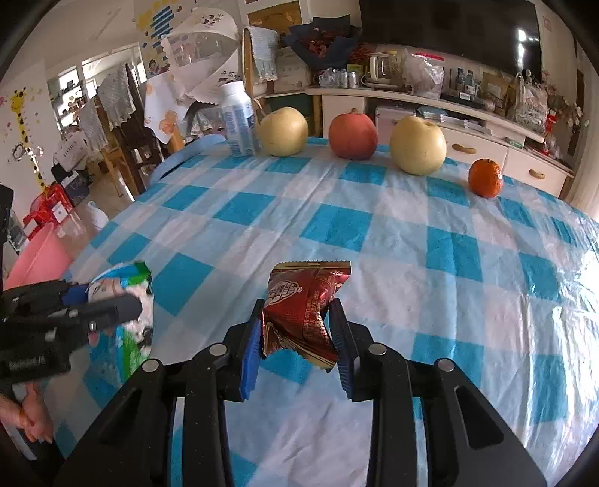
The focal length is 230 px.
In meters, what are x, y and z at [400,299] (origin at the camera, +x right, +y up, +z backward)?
(0.070, -0.037, -0.150)

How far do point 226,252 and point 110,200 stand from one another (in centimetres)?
224.1

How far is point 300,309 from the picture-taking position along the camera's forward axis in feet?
0.34

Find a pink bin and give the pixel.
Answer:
(40, 258)

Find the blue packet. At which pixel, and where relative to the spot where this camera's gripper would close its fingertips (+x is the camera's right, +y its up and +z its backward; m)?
[124,277], offset (-0.117, 0.017, 0.012)

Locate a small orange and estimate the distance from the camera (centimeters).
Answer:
[485,178], 21.0 centimeters

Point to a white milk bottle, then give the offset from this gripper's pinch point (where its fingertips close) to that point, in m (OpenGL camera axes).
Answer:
[237, 120], offset (-0.105, 0.245, -0.196)

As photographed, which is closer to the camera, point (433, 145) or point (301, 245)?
point (301, 245)

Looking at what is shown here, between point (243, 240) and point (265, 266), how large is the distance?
0.04m

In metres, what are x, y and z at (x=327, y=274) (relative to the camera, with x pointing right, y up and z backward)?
(0.014, -0.014, -0.125)

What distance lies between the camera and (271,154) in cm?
35.0

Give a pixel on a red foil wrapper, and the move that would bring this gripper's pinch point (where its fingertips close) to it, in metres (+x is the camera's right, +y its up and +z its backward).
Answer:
(299, 304), offset (-0.002, 0.010, 0.023)

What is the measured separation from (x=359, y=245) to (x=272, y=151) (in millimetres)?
230

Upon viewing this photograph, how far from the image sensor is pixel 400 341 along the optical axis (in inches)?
5.06

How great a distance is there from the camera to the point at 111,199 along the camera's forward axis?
158.6 centimetres

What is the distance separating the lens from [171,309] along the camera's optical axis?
16.3 cm

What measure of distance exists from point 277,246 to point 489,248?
20.6 cm

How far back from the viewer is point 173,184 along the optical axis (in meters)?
0.34

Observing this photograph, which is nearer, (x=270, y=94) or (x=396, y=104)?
(x=396, y=104)

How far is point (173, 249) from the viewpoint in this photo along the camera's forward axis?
0.22 meters

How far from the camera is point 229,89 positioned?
0.29 metres

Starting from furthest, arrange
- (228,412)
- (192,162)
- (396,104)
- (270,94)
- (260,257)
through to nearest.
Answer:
(270,94) → (396,104) → (192,162) → (260,257) → (228,412)

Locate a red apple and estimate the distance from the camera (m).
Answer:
(352,136), 0.285 m
